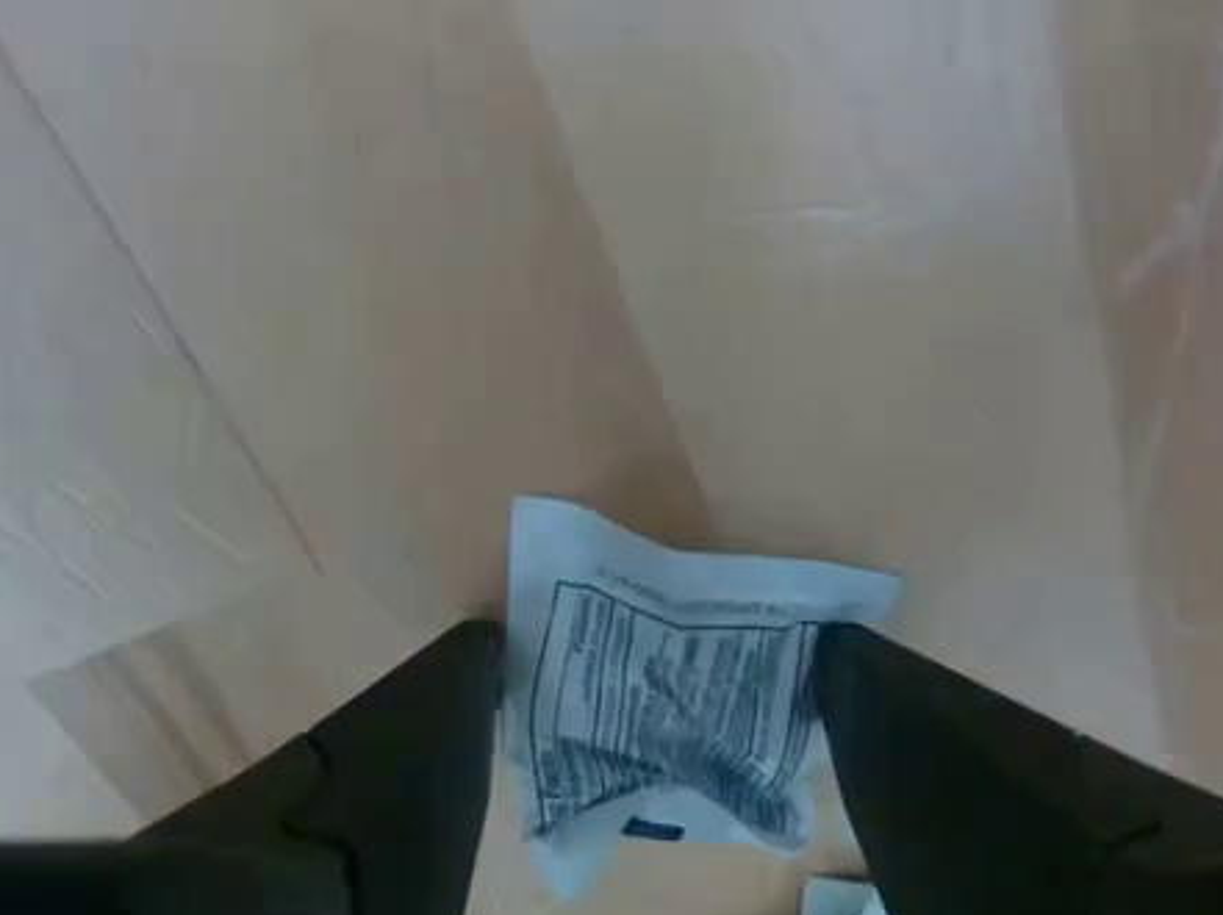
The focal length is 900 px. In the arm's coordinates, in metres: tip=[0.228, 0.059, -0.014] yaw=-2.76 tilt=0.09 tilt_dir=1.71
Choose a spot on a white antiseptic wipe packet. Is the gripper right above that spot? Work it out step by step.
White antiseptic wipe packet: at (664, 722)
Where the gripper would land: (661, 654)
Gap right in the picture ~ 0.000 m
Gap up in the picture ~ -0.005 m
Picture right, in the arm's axes = (cos(yaw), sin(yaw)) = (cos(-2.76), sin(-2.76)) = (-0.928, -0.372)
Picture up, in the arm's axes = (-sin(yaw), cos(yaw)) = (0.372, -0.928)
Move = gap right * picture right + gap up * picture up = 0.000 * (-0.928, -0.372) + (-0.005) * (0.372, -0.928) = (-0.002, 0.005) m
Target = tip + move = (0.228, 0.059) + (-0.002, 0.005) = (0.226, 0.064) m
Length of the move = sqrt((-0.002)**2 + 0.005**2) = 0.005 m
Lined up (within 0.02 m)? 0.005 < 0.02, so yes
